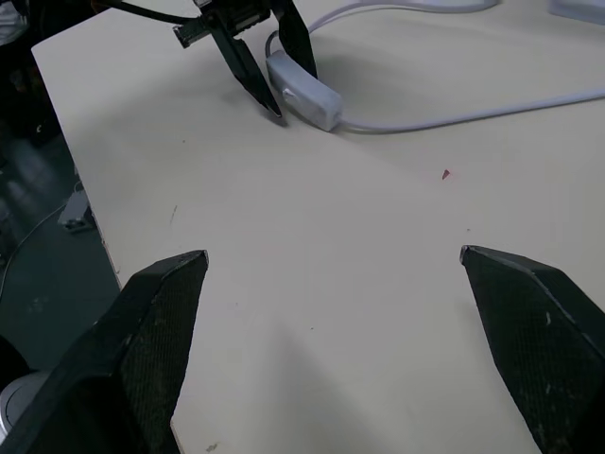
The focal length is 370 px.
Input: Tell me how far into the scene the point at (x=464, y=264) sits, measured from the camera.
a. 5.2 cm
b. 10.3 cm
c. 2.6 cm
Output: b
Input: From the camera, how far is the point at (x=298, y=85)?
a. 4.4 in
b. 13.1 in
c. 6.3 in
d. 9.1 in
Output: d
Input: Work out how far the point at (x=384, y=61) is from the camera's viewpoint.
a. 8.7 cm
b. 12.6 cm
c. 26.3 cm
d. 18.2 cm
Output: c
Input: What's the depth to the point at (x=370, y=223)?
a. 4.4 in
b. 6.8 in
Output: b
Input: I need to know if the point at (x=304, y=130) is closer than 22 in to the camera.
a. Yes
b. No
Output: a
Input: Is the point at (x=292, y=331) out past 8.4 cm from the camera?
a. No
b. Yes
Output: b
